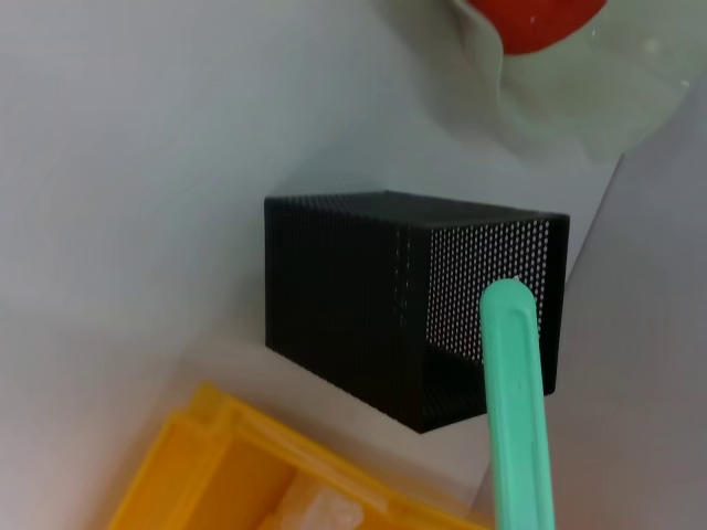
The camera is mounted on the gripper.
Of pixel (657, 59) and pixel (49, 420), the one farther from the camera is pixel (657, 59).
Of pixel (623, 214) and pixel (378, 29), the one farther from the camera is pixel (623, 214).
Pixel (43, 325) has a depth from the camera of 0.250 m.
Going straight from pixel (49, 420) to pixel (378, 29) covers 0.220 m.
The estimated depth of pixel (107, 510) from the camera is 0.278 m.
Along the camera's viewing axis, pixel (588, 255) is 0.436 m out.
